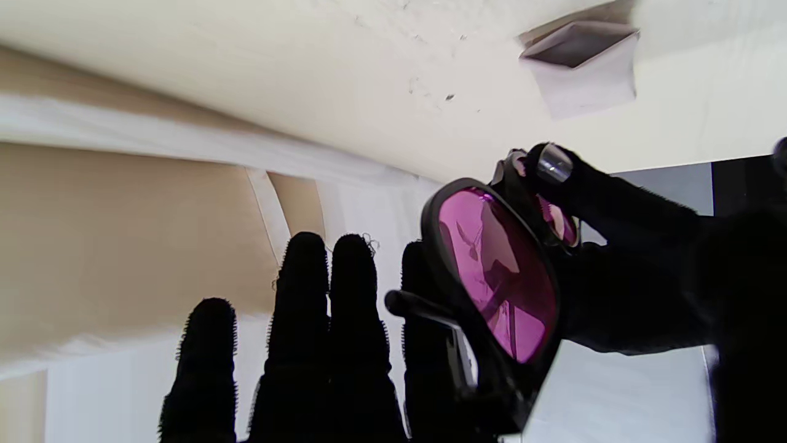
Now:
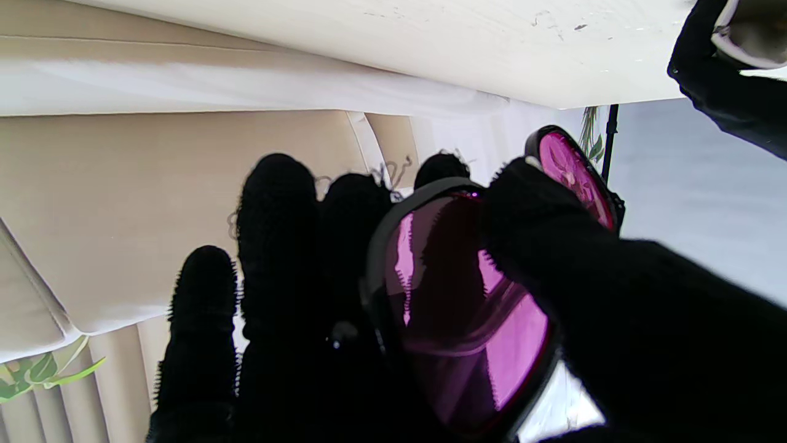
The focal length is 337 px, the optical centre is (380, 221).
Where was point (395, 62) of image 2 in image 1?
[299, 127]
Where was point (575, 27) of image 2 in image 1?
[446, 98]
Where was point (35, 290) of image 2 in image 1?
out of view
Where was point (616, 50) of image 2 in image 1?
[489, 124]
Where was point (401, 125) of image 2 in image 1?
[308, 188]
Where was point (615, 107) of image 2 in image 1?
hidden
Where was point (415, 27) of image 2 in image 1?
[305, 87]
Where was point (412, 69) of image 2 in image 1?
[318, 136]
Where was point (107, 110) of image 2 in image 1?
out of view
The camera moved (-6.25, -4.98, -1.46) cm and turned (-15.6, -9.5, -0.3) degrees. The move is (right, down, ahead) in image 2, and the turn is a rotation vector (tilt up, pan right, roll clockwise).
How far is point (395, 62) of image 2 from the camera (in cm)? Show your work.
In image 1: (299, 127)
Lens distortion: small
With the camera's turn undone = (299, 127) rotated by (15.6, 9.5, 0.3) degrees = (351, 21)
Shift in x = 351 − 395 = -44 px
Pixels from centre = 351 − 380 = -29 px
Depth = (focal length × move right − pixels from centre × move ahead) / shift = (337 × (-6.25) − (-29) × (-1.46)) / (-44) = (-2106.25 − 42.34) / (-44) = -2148.59 / (-44) = 48.8 cm
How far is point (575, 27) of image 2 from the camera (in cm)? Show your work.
In image 1: (446, 98)
Lens distortion: small
With the camera's turn undone = (446, 98) rotated by (15.6, 9.5, 0.3) degrees = (524, -31)
Shift in y = -31 − 27 = -58 px
Pixels from centre = -31 − 221 = -252 px
Depth = (focal length × move down − pixels from centre × move ahead) / shift = (337 × (-4.98) − (-252) × (-1.46)) / (-58) = (-1678.26 − 367.92) / (-58) = -2046.18 / (-58) = 35.3 cm
